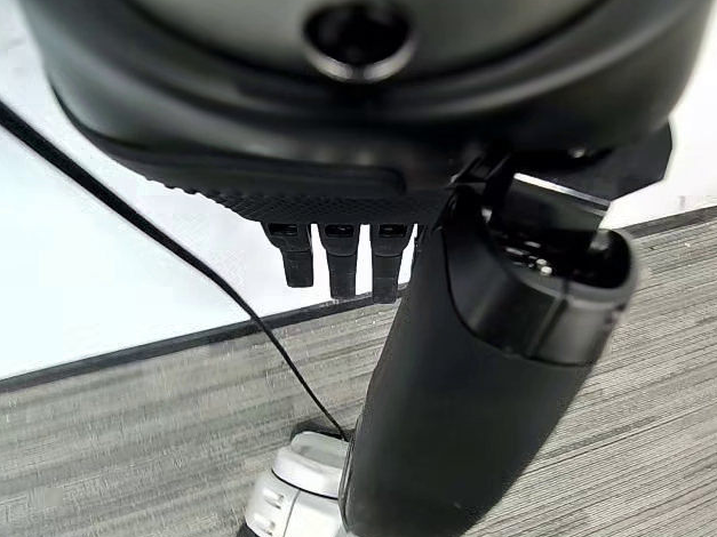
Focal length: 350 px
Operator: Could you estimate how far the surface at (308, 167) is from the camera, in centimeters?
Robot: 5.8 cm
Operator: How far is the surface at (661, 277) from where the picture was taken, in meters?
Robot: 0.695 m
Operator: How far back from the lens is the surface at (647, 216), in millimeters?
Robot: 705 mm
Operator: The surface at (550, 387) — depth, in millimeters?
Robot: 58 mm
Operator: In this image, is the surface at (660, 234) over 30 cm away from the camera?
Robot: yes
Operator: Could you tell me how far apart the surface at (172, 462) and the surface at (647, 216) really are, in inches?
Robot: 39.4 in
